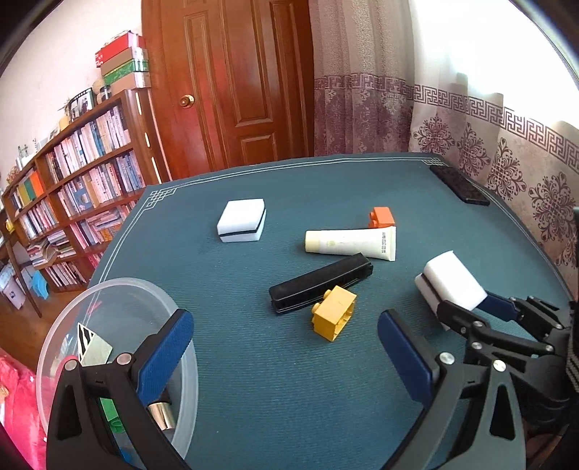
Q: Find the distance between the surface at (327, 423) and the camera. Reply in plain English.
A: The surface at (327, 423) has a depth from the camera of 4.6 inches.
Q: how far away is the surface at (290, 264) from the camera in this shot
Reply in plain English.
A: In this image, the depth of the surface at (290, 264) is roughly 9.2 inches.
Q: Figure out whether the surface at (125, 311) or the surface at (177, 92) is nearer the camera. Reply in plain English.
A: Depth-wise, of the surface at (177, 92) and the surface at (125, 311), the nearer is the surface at (125, 311).
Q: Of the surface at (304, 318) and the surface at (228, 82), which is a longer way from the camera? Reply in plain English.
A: Out of the surface at (304, 318) and the surface at (228, 82), the one further from the camera is the surface at (228, 82).
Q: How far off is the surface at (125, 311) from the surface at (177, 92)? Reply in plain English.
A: Going straight from the surface at (177, 92) to the surface at (125, 311) covers 41.9 inches.
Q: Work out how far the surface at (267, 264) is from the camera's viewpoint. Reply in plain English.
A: The camera sees the surface at (267, 264) at a depth of 9.3 inches.
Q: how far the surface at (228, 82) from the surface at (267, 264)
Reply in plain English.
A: The estimated distance from the surface at (267, 264) to the surface at (228, 82) is 39.5 inches.
